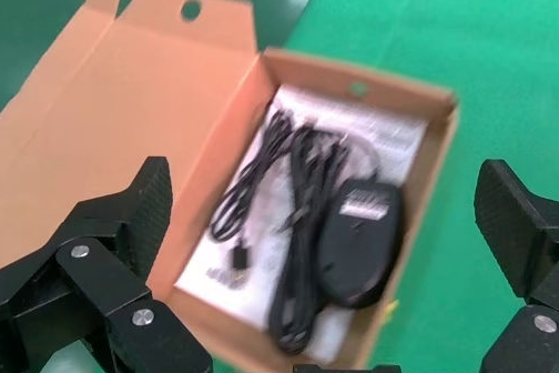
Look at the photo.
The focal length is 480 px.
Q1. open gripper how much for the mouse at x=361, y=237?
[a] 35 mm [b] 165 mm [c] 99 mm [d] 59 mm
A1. d

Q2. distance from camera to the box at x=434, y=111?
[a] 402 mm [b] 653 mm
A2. a

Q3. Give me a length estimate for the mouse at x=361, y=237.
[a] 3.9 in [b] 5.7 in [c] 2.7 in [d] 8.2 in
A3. a

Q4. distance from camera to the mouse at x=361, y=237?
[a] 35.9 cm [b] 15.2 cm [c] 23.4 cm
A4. a

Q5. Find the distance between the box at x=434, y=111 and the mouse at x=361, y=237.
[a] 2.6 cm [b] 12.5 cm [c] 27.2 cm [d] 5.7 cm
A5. b

